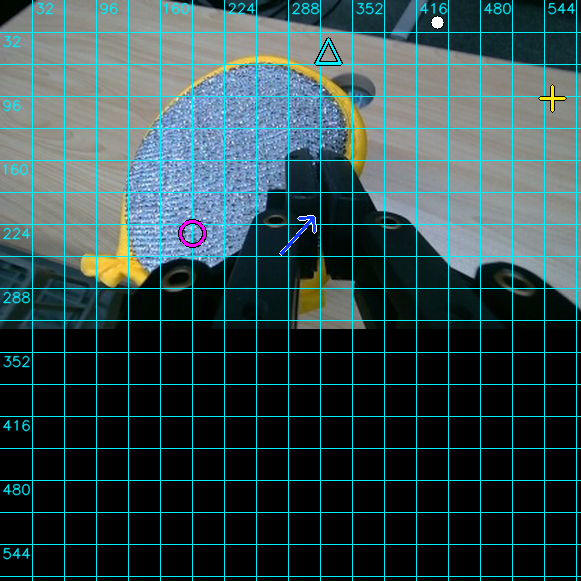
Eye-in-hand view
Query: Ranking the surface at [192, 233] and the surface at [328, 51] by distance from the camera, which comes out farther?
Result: surface at [328, 51]
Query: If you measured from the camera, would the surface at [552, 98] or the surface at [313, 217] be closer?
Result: surface at [313, 217]
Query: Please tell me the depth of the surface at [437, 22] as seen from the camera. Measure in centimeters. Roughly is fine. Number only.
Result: 126
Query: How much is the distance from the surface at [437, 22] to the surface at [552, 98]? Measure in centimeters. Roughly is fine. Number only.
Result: 121
